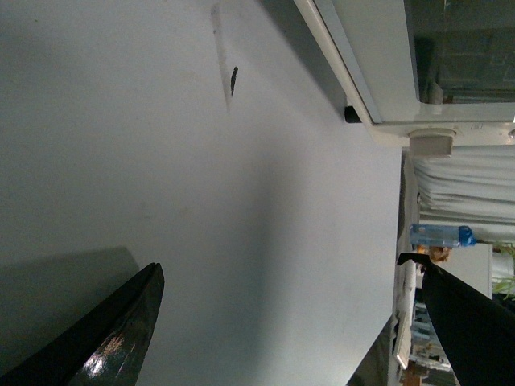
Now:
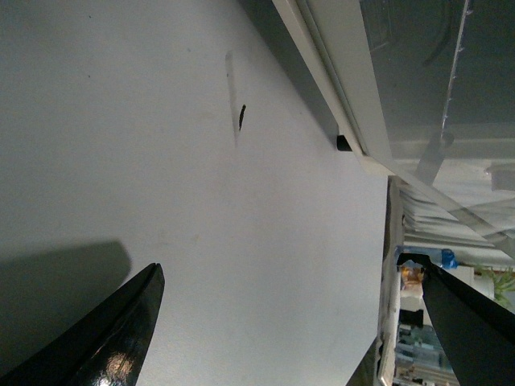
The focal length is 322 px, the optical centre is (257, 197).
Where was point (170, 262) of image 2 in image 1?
[154, 237]
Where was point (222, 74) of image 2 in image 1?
[208, 30]
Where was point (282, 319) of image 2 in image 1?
[289, 299]
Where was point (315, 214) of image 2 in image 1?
[322, 189]
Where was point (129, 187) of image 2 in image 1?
[99, 153]
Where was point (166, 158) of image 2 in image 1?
[143, 122]
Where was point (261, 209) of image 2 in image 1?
[260, 182]
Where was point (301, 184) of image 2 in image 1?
[305, 157]
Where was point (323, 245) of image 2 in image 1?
[332, 222]
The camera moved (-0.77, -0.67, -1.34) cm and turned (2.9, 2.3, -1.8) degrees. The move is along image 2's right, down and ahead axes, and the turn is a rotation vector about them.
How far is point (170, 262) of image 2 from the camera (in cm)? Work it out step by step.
In image 1: (154, 237)
Lens distortion: small
Without the rotation = (154, 237) rotated by (-2.9, -2.3, 1.8) degrees = (137, 251)
Disparity in x = 137 − 170 = -33 px
Pixels from centre = 137 − 257 = -120 px
Depth = (focal length × move right − pixels from centre × move ahead) / disparity = (322 × (-0.77) − (-120) × (-1.34)) / (-33) = (-247.94 − 160.8) / (-33) = -408.74 / (-33) = 12.4 cm
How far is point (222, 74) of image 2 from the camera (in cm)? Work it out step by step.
In image 1: (208, 30)
Lens distortion: small
Without the rotation = (208, 30) rotated by (-2.9, -2.3, 1.8) degrees = (201, 48)
Disparity in y = 48 − 74 = -26 px
Pixels from centre = 48 − 197 = -149 px
Depth = (focal length × move down − pixels from centre × move ahead) / disparity = (322 × (-0.67) − (-149) × (-1.34)) / (-26) = (-215.74 − 199.66) / (-26) = -415.4 / (-26) = 16.0 cm
